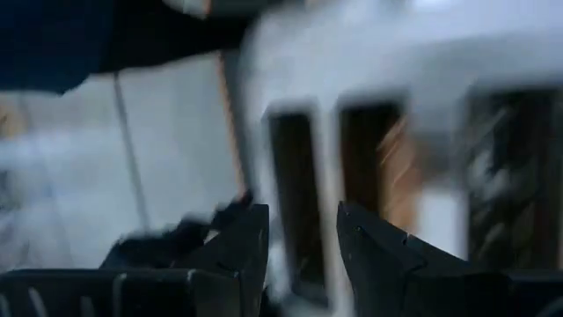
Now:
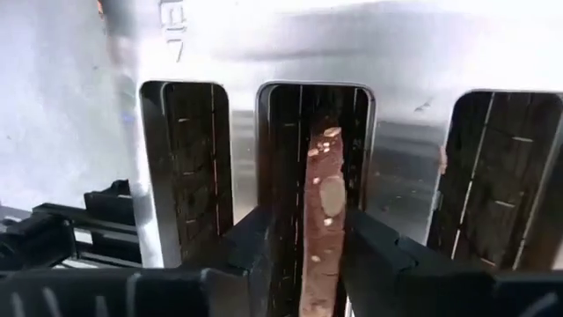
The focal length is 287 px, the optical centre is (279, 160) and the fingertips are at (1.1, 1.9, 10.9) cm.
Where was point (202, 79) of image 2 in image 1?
[298, 111]
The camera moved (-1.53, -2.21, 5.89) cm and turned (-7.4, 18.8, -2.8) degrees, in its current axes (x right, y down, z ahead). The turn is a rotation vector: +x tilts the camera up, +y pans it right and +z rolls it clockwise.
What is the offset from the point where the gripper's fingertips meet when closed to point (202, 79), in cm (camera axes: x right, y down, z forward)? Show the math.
In image 1: (298, 111)
Lens distortion: small
Corrected for the turn = (298, 111) rotated by (7.4, -18.8, 2.8) degrees = (205, 68)
Parallax in y = 68 - 79 = -11 px
Pixels from centre = 68 - 160 = -92 px
Depth = (focal length * move down - pixels from centre * move ahead) / parallax = (287 * (-2.21) - (-92) * 5.89) / (-11) = (-634.27 - (-541.88)) / (-11) = -92.39 / (-11) = 8.4 cm
Right of the camera = (x - centre x) * depth / focal length = (202 - 279) * 8.4 / 287 = -2.3 cm
Down from the camera = (y - centre y) * depth / focal length = (79 - 160) * 8.4 / 287 = -2.4 cm
From the fingertips = (right, down, depth) - fingertips = (-2.3, -2.4, 8.4) - (1.1, 1.9, 10.9) = (-3.4, -4.3, -2.5) cm
Between the fingers? no
